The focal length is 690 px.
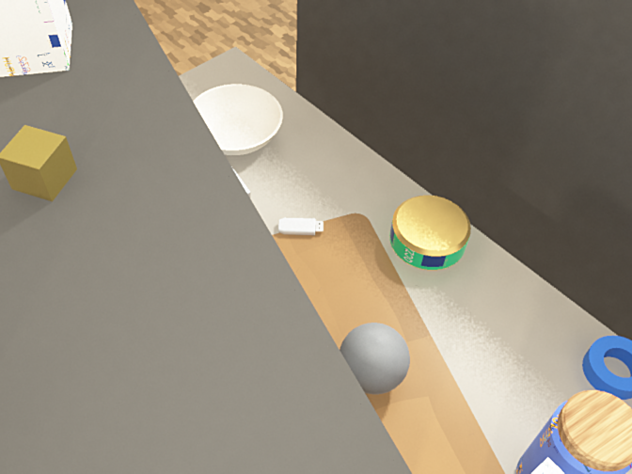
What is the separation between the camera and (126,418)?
290 mm

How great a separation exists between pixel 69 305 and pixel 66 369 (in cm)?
3.4

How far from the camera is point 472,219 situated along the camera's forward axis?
1003mm

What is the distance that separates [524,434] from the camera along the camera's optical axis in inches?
25.47

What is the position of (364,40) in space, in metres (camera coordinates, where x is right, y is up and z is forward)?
(0.068, 0.277, 0.972)

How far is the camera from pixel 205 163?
384 millimetres

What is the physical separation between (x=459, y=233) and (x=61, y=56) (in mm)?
464

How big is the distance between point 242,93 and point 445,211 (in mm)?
312

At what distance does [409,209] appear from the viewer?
764 millimetres

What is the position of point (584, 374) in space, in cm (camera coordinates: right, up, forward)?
(26.3, -13.5, 68.7)

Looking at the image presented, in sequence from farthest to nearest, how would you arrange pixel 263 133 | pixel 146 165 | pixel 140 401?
pixel 263 133
pixel 146 165
pixel 140 401

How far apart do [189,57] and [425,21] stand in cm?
166.4

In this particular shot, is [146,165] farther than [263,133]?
No

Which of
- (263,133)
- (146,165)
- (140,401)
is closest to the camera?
(140,401)

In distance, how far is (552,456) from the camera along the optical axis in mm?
537

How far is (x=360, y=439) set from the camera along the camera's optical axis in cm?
28.9

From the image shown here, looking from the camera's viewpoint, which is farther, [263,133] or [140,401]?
[263,133]

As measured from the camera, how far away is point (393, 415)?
652mm

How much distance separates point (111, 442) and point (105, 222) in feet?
0.396

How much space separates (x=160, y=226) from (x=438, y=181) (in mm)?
713

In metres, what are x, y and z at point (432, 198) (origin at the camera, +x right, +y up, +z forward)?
(0.130, 0.043, 0.775)

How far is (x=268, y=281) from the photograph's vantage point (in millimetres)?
336
